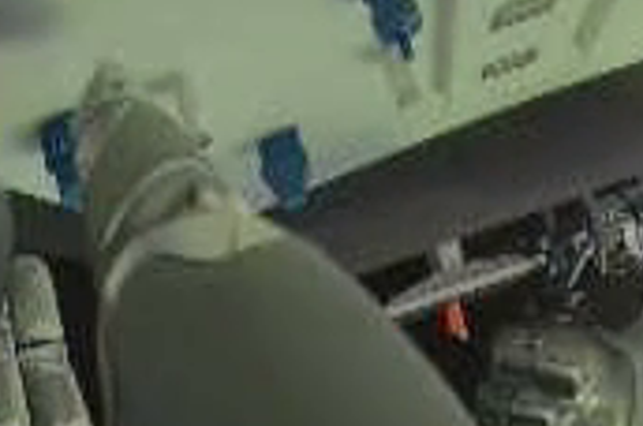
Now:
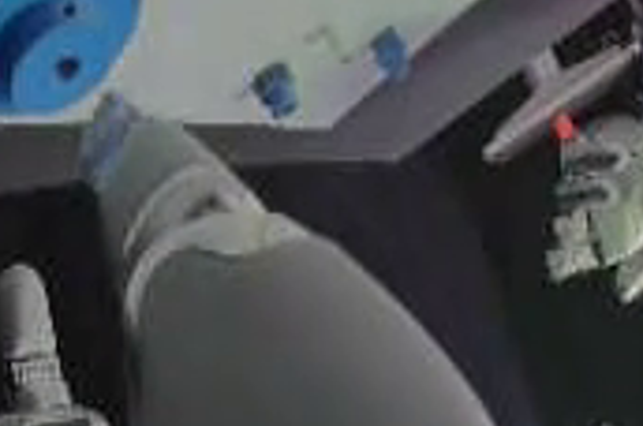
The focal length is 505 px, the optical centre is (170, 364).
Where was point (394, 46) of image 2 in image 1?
[291, 159]
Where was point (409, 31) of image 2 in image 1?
[318, 144]
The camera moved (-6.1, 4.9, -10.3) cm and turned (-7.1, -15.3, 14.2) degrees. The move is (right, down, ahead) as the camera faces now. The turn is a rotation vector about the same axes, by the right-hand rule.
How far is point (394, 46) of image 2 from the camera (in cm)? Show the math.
Same point in image 1: (291, 159)
Lens distortion: too large to triangulate
Depth ≈ 27.3 cm
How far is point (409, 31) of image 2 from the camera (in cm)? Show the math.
Same point in image 1: (318, 144)
Lens distortion: too large to triangulate
Depth ≈ 29.5 cm
